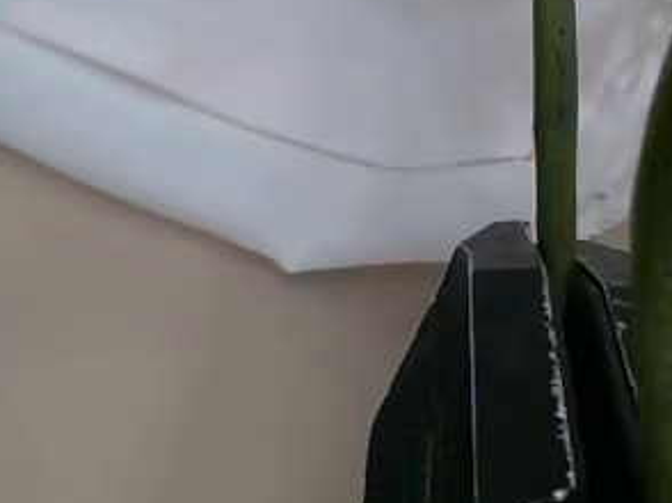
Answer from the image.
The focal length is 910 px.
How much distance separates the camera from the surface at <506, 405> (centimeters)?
Estimated at 6.2cm.
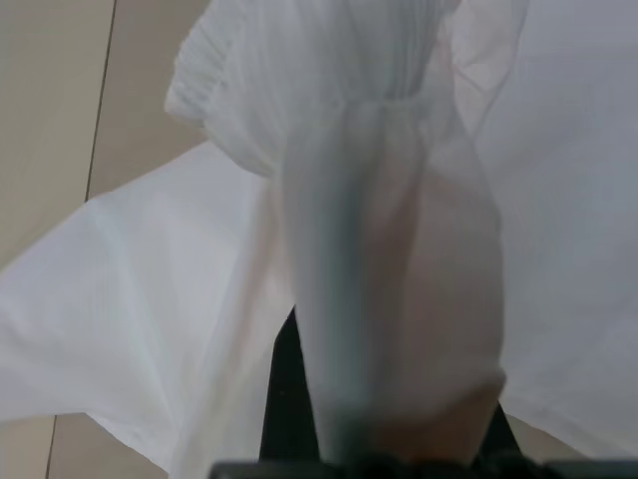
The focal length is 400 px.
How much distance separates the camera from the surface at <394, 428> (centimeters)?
Estimated at 6.5cm.
